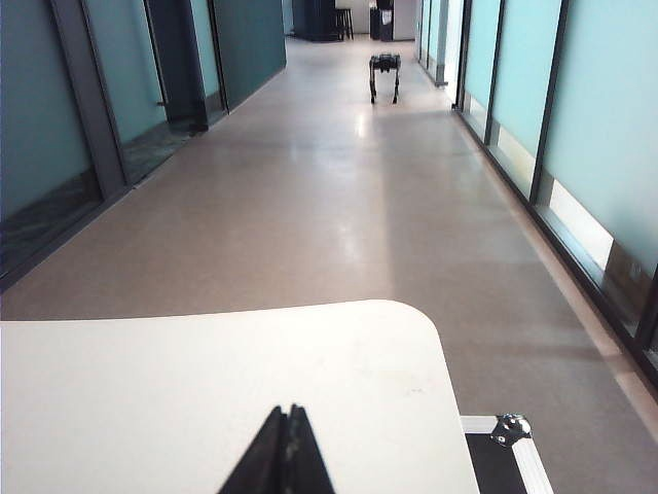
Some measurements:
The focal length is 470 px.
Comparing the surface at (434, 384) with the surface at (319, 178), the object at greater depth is the surface at (319, 178).
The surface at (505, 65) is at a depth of 2.36 metres.
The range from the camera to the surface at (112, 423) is 0.31 metres.
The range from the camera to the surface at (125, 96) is 2.66 metres.
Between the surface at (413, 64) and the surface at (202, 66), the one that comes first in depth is the surface at (202, 66).
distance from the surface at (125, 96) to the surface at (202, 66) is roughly 0.82 metres
